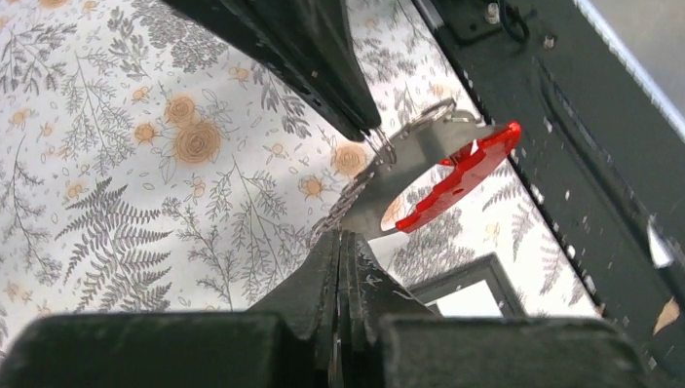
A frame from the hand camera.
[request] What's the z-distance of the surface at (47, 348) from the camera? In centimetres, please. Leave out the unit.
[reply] 3.2
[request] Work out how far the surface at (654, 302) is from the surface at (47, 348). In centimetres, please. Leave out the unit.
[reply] 34.7
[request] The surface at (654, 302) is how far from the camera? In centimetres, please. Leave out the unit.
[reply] 27.9
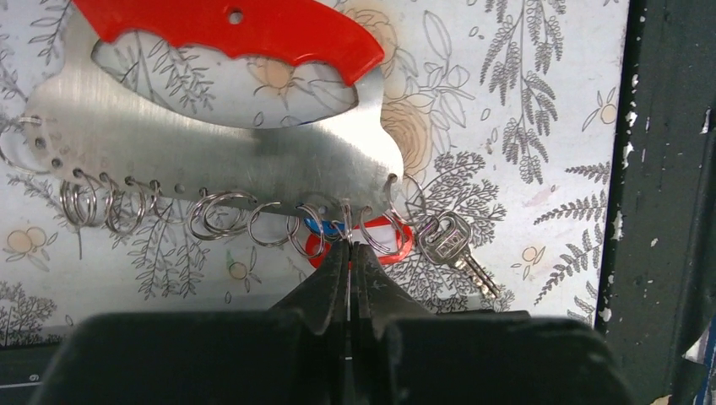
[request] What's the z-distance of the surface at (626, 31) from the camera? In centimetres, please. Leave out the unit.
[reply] 15.6
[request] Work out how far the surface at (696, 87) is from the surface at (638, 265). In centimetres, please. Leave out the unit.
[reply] 8.7
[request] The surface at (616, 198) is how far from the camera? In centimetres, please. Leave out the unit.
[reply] 17.4
